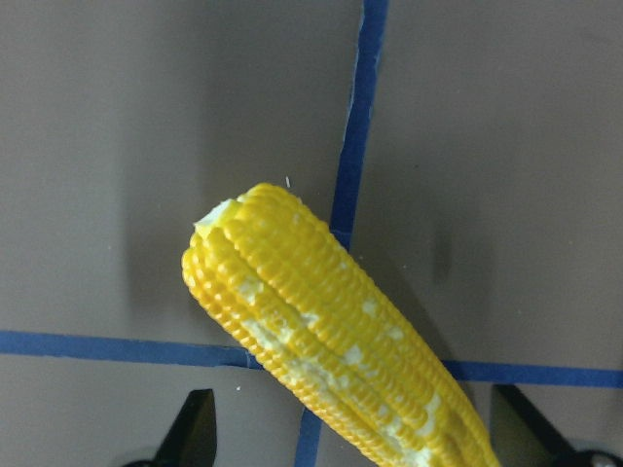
Q1. Estimate how far from the lens the surface at (550,429) is. Use cm.
A1. Approx. 11.6 centimetres.

Q2. Camera distance of the surface at (610,131), in cm?
A2. Approx. 19.9 centimetres.

Q3. How much is the distance from the surface at (550,429) to the surface at (216,166), in cm?
A3. Approx. 14.0 centimetres.

Q4. Could you estimate how far the surface at (275,28) is from the camera, in cm?
A4. Approx. 17.1 centimetres.

Q5. depth check: the surface at (216,166) beyond the surface at (247,449)? Answer yes or no.
A5. No.

Q6. Please tell me the depth of the surface at (514,60) as seen from the camera. Use cm.
A6. Approx. 18.6 centimetres.

Q7. How far into the scene is the surface at (139,316), counting from the camera, in cm?
A7. Approx. 18.6 centimetres.

Q8. Measure the straight-line distance from the surface at (275,28) to the surface at (514,60). Use cm.
A8. Approx. 9.9 centimetres.

